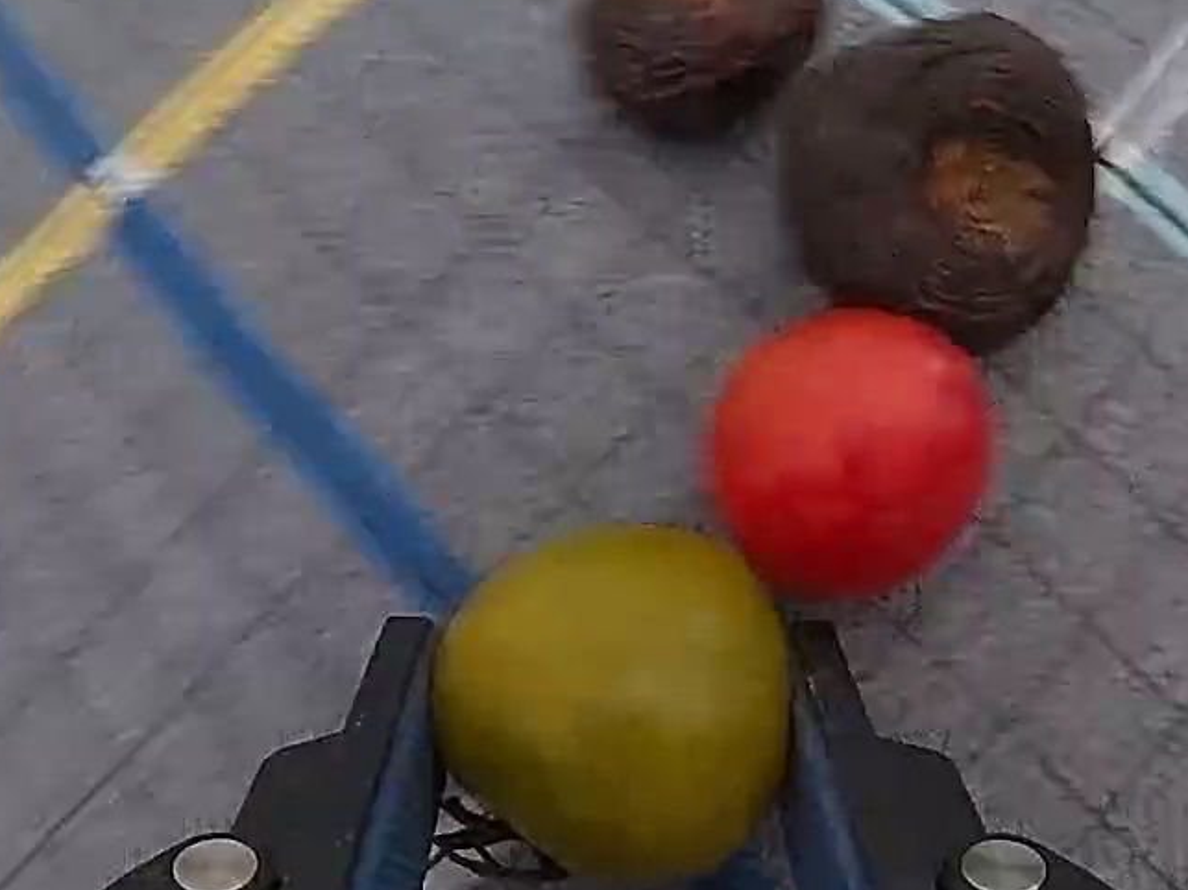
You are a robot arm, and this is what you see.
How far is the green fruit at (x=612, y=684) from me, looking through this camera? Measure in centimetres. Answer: 10.2 centimetres
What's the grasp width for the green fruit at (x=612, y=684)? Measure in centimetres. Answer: 3.5 centimetres
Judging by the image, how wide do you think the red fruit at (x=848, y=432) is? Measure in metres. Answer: 0.031 metres
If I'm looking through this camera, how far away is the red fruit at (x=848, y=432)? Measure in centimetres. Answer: 11.2 centimetres
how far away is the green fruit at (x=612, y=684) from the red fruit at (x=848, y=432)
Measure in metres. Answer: 0.034 metres
